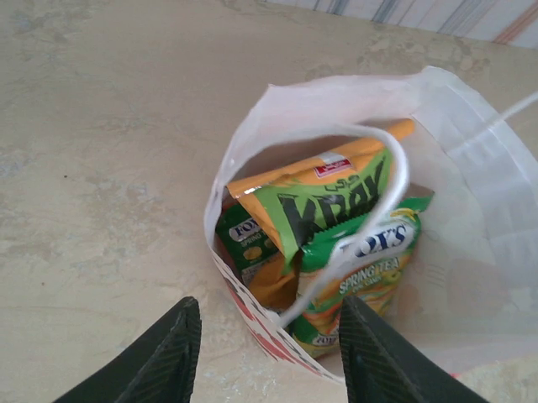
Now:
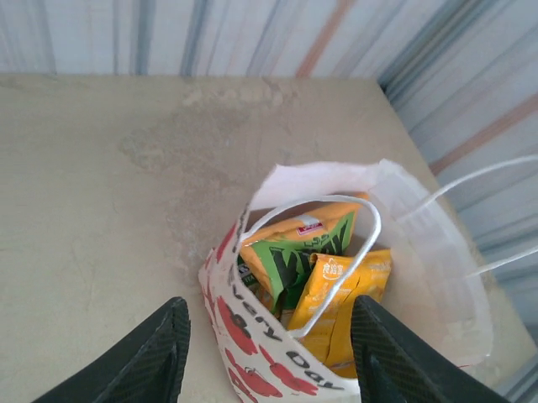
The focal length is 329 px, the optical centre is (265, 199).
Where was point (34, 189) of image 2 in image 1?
[235, 97]
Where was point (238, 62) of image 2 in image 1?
[436, 15]
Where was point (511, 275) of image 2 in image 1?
out of view
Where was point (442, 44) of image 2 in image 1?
out of view
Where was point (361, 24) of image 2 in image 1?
out of view
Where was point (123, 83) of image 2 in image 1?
[319, 19]
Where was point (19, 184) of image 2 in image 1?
[225, 90]
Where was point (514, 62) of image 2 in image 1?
out of view
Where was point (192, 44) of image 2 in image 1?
out of view
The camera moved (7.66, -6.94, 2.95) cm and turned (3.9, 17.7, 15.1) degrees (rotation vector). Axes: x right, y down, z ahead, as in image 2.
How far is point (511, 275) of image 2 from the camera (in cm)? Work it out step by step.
In image 1: out of view, so can't triangulate
Depth ≈ 71.9 cm
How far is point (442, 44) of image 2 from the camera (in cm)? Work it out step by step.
In image 1: out of view, so can't triangulate
Depth ≈ 75.2 cm
